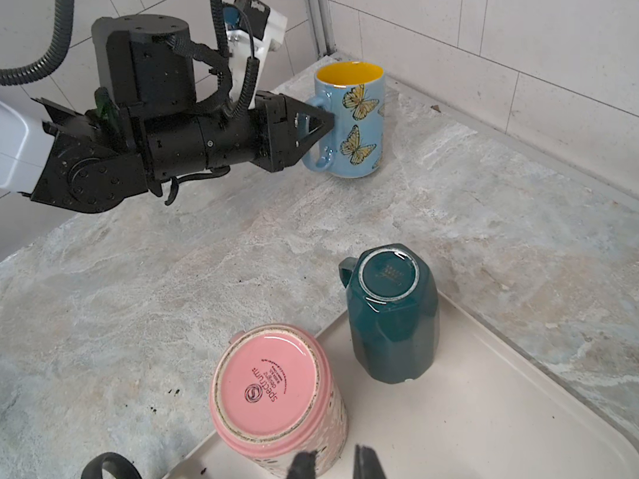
required jaw opening for the teal mug near (x=390, y=318) (cm) = 7.2
the teal mug near (x=390, y=318) / the pink mug near (x=278, y=403) distance (cm) = 9.9
the teal mug near (x=390, y=318) estimated length (cm) = 12.0
